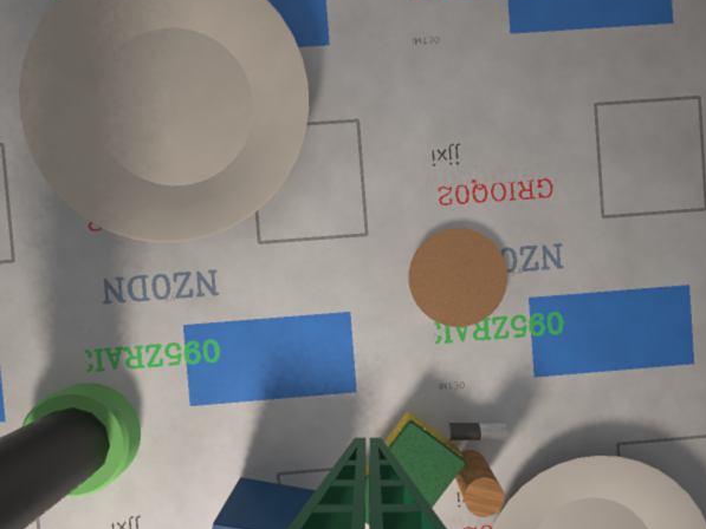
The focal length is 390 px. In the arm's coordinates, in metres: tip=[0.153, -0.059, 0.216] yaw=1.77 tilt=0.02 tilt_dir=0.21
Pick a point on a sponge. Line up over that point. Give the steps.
Sponge: at (422, 458)
Spot straight below the gripper: (368, 328)
Offset right in the picture ≈ 0.045 m
Offset up in the picture ≈ -0.104 m
Picture right, in the arm's axes = (cos(yaw), sin(yaw)) = (cos(1.77), sin(1.77)) = (-0.198, 0.980)
Picture up, in the arm's axes = (-sin(yaw), cos(yaw)) = (-0.980, -0.198)
Move = offset right × picture right + offset up × picture up = 0.045 × (-0.198, 0.980) + (-0.104) × (-0.980, -0.198) = (0.093, 0.065) m
Goal = tip + move = (0.153, -0.059) + (0.093, 0.065) = (0.246, 0.006) m
Length of the move = √(0.093² + 0.065²) = 0.113 m
Lined up before the move (within 0.02 m)? 0.113 ≥ 0.02, so no
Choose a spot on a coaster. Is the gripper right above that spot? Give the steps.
Coaster: at (458, 276)
Spot straight below the gripper: (368, 328)
Offset right in the picture ≈ 0.079 m
Offset up in the picture ≈ 0.046 m
Picture right, in the arm's axes = (cos(yaw), sin(yaw)) = (cos(1.77), sin(1.77)) = (-0.198, 0.980)
Picture up, in the arm's axes = (-sin(yaw), cos(yaw)) = (-0.980, -0.198)
Move = offset right × picture right + offset up × picture up = 0.079 × (-0.198, 0.980) + 0.046 × (-0.980, -0.198) = (-0.061, 0.068) m
Goal = tip + move = (0.153, -0.059) + (-0.061, 0.068) = (0.092, 0.009) m
Length of the move = √((-0.061)² + 0.068²) = 0.091 m
Lined up (within 0.02 m)? 0.091 ≥ 0.02, so no
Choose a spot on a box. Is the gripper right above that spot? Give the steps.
Box: at (257, 515)
Spot straight below the gripper: (368, 328)
Offset right in the picture ≈ -0.085 m
Offset up in the picture ≈ -0.137 m
Picture right, in the arm's axes = (cos(yaw), sin(yaw)) = (cos(1.77), sin(1.77)) = (-0.198, 0.980)
Picture up, in the arm's axes = (-sin(yaw), cos(yaw)) = (-0.980, -0.198)
Move = offset right × picture right + offset up × picture up = -0.085 × (-0.198, 0.980) + (-0.137) × (-0.980, -0.198) = (0.151, -0.056) m
Goal = tip + move = (0.153, -0.059) + (0.151, -0.056) = (0.304, -0.115) m
Length of the move = √(0.151² + (-0.056)²) = 0.161 m
Lined up (within 0.02 m)? 0.161 ≥ 0.02, so no
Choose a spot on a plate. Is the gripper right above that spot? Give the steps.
Plate: at (163, 105)
Spot straight below the gripper: (368, 328)
Offset right in the picture ≈ -0.177 m
Offset up in the picture ≈ 0.192 m
Picture right, in the arm's axes = (cos(yaw), sin(yaw)) = (cos(1.77), sin(1.77)) = (-0.198, 0.980)
Picture up, in the arm's axes = (-sin(yaw), cos(yaw)) = (-0.980, -0.198)
Move = offset right × picture right + offset up × picture up = -0.177 × (-0.198, 0.980) + 0.192 × (-0.980, -0.198) = (-0.153, -0.211) m
Goal = tip + move = (0.153, -0.059) + (-0.153, -0.211) = (0.000, -0.270) m
Length of the move = √((-0.153)² + (-0.211)²) = 0.261 m
Lined up (within 0.02 m)? 0.261 ≥ 0.02, so no
